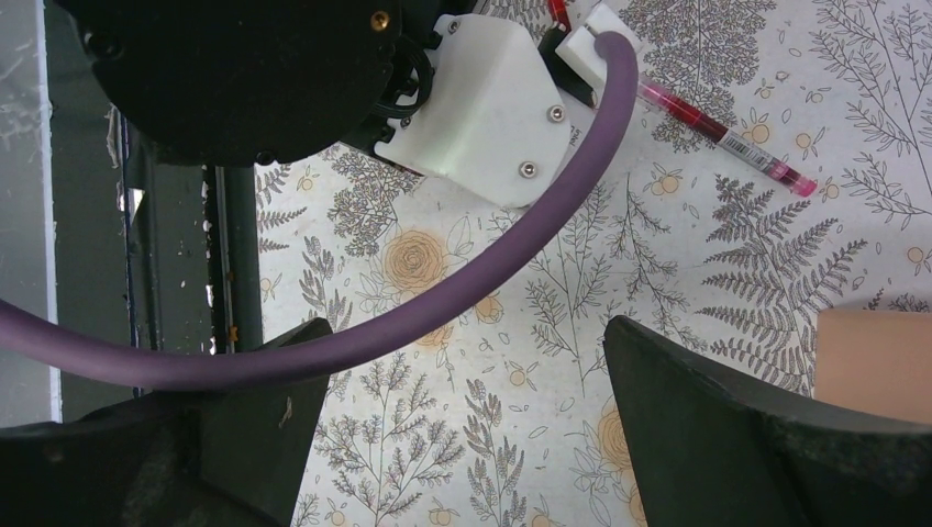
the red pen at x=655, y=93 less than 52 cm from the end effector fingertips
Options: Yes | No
Yes
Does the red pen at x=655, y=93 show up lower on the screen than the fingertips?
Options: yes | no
no
